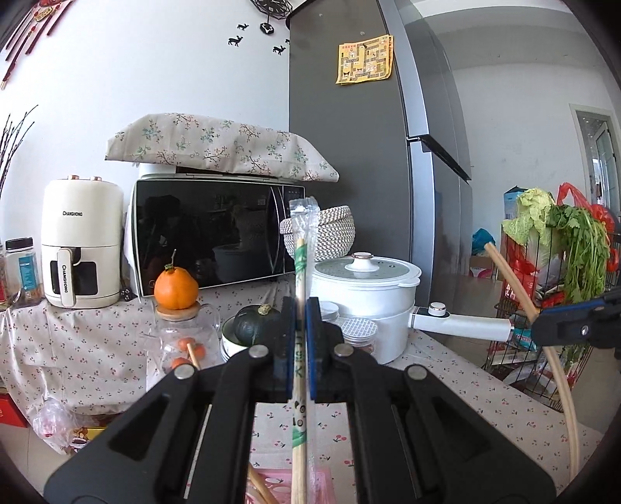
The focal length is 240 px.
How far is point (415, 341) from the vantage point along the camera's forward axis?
18.15 inches

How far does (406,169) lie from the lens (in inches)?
23.69

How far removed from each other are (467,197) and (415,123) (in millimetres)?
635

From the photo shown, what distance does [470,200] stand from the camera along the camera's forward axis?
1010 millimetres

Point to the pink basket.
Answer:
[311,487]

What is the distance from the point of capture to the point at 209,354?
16.33 inches

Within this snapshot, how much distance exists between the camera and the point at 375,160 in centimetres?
67.4

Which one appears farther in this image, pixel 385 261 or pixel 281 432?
pixel 385 261

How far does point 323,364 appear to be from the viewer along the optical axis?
72 millimetres

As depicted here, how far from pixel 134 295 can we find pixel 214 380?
550 millimetres

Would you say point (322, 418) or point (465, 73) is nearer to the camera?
point (322, 418)

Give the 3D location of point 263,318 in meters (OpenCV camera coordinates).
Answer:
(-0.063, 0.129, 0.398)

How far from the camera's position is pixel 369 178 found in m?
0.697

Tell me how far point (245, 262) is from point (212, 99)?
657mm

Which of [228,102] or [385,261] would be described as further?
[228,102]

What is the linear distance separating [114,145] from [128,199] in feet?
0.815

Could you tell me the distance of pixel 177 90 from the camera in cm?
65.7

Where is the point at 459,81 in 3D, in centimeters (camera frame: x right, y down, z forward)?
(203.1, -206.5, 198.1)
